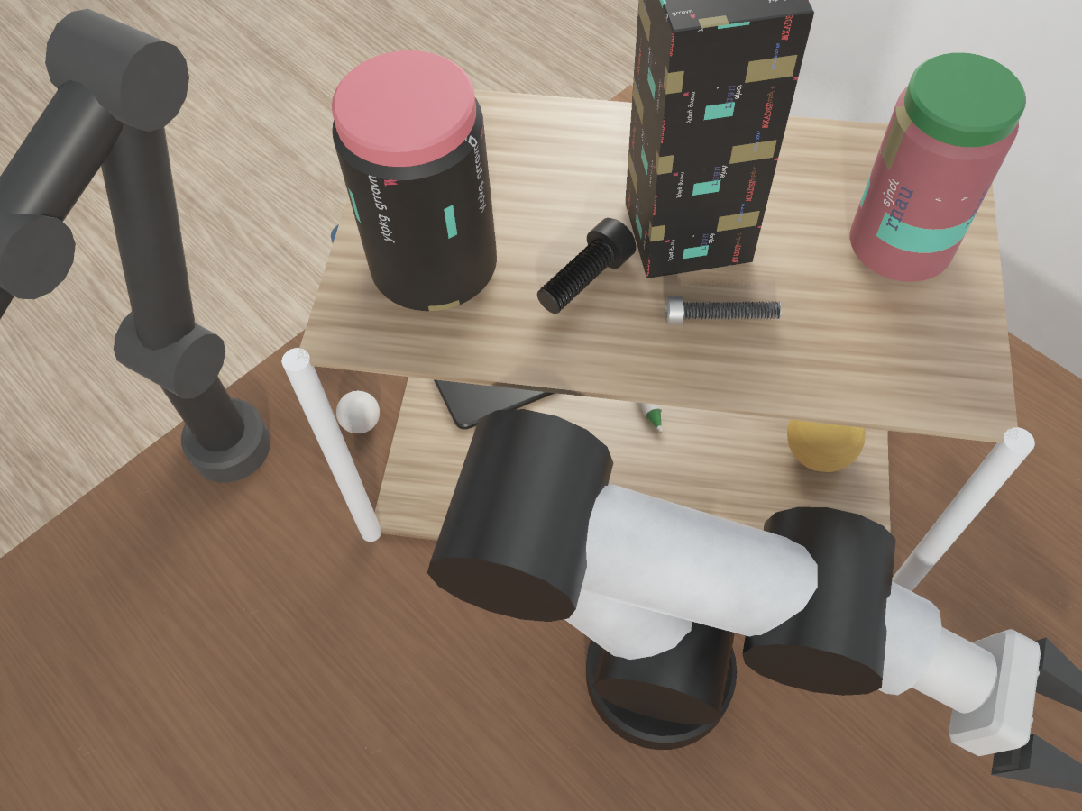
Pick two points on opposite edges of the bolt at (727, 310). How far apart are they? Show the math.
True size ≈ 7.4 cm
Opposite edges: (665, 310), (781, 310)
Size in the image = 781 − 665 = 116 px
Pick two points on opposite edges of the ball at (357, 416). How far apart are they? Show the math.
True size ≈ 3.8 cm
Opposite edges: (357, 391), (357, 432)
Size in the image = 432 − 391 = 41 px
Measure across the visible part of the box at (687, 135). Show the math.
True size ≈ 9.5 cm
Opposite edges: (630, 132), (780, 142)
Size in the image = √((780 − 630)² + (142 − 132)²) = 150 px
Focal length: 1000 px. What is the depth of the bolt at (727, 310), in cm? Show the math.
Depth = focal length × true size ÷ size in the image = 1000 × 7.4 ÷ 116 = 63.8 cm
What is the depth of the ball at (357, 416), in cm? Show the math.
Depth = focal length × true size ÷ size in the image = 1000 × 3.8 ÷ 41 = 92.7 cm
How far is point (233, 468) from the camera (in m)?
0.90
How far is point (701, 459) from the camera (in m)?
0.91
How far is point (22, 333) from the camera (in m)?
1.80
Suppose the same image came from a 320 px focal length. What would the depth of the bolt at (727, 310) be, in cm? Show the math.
Depth = focal length × true size ÷ size in the image = 320 × 7.4 ÷ 116 = 20.4 cm
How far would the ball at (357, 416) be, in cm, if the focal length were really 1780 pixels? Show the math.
Depth = focal length × true size ÷ size in the image = 1780 × 3.8 ÷ 41 = 165.0 cm
